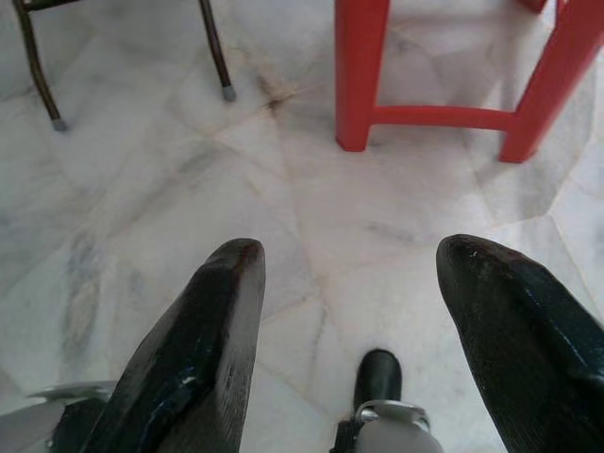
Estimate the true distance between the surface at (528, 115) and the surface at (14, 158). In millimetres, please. approximately 1063 millimetres
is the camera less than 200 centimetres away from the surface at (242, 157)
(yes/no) yes
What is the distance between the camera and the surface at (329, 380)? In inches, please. approximately 25.1 inches
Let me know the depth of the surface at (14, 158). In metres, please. approximately 0.903 metres
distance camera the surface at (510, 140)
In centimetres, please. approximately 61.2 centimetres
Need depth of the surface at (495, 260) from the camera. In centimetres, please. approximately 7.5 centimetres
